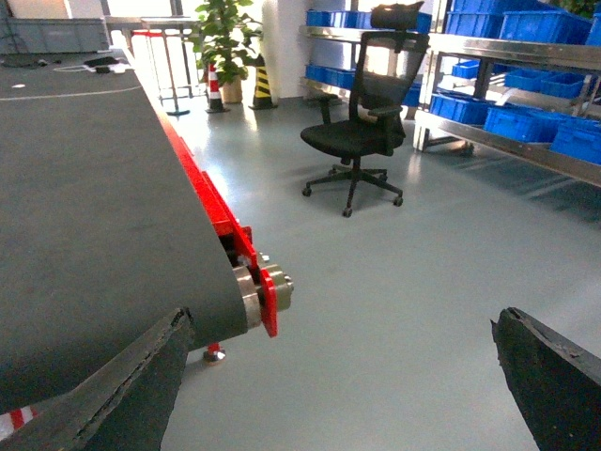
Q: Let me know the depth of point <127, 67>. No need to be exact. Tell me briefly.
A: The depth of point <127, 67> is 78in.
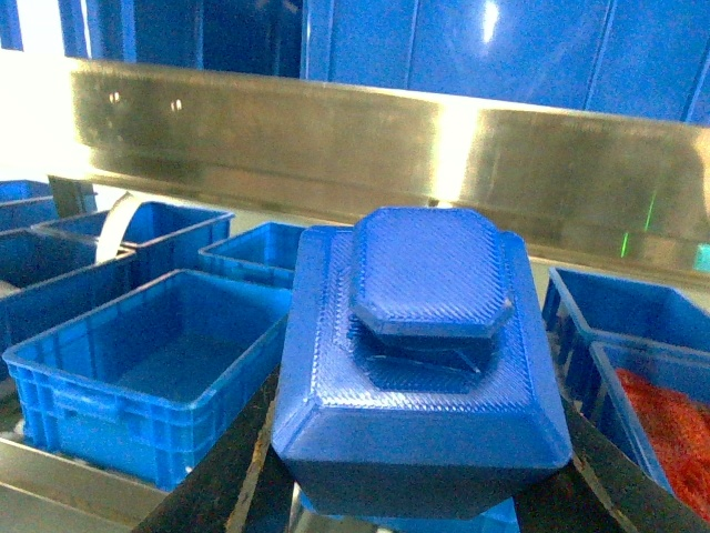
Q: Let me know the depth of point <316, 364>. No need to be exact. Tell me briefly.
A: The depth of point <316, 364> is 3in.
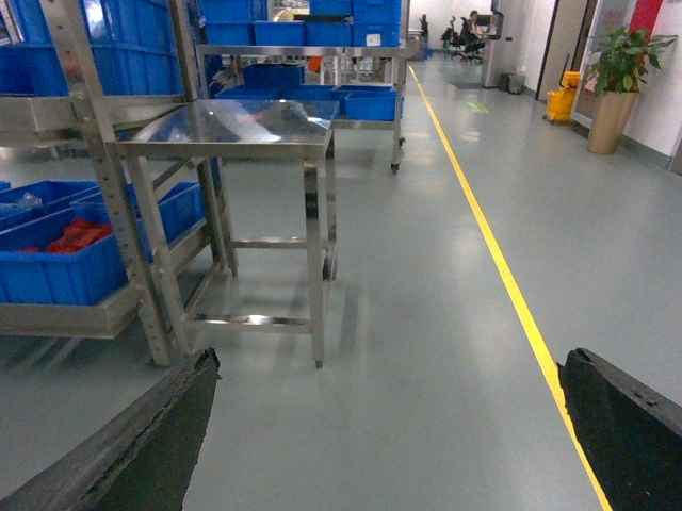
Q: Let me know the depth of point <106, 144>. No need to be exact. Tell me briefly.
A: The depth of point <106, 144> is 42in.
